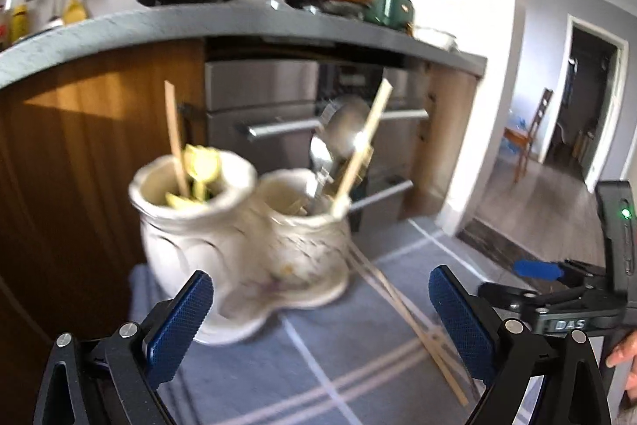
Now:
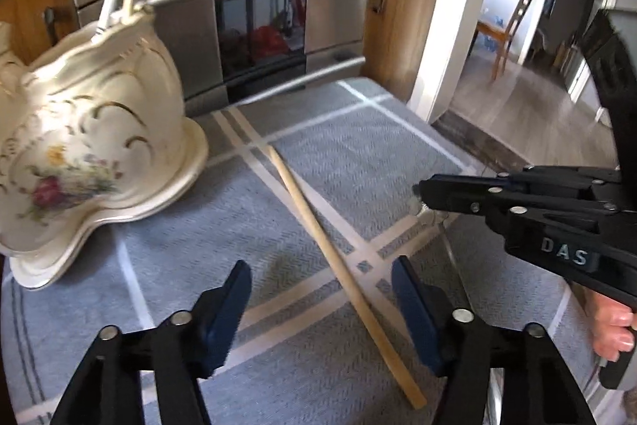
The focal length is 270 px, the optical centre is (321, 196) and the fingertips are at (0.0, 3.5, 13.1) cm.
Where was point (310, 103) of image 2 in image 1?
[394, 238]
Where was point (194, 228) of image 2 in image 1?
[338, 315]
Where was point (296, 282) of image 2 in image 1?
[400, 345]
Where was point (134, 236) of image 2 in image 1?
[296, 317]
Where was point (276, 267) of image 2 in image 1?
[389, 337]
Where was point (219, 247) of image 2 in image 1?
[357, 327]
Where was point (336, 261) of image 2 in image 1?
[421, 335]
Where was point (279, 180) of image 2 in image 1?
[385, 289]
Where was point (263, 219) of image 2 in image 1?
[380, 312]
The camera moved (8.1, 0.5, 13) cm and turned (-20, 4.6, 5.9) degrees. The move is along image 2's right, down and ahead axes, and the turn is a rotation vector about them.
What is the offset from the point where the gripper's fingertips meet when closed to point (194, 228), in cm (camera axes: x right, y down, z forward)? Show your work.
Same point in image 1: (338, 315)
Lens distortion: too large to triangulate
Depth by eye ≈ 15.1 cm
Right of the camera ≈ -7.8 cm
Down from the camera ≈ 2.0 cm
Offset = (right, down, depth) − fingertips = (-7.8, 2.0, 15.1) − (0.0, 3.5, 13.1) = (-7.8, -1.5, 2.0) cm
Would the fingertips close on that exact spot? no
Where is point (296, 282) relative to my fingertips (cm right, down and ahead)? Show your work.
Same point in image 1: (400, 345)
Lens distortion: too large to triangulate
Depth by eye ≈ 13.6 cm
Right of the camera ≈ -1.3 cm
Down from the camera ≈ 4.5 cm
Offset = (right, down, depth) − fingertips = (-1.3, 4.5, 13.6) − (0.0, 3.5, 13.1) = (-1.3, 1.0, 0.5) cm
Would the fingertips close on that exact spot? maybe
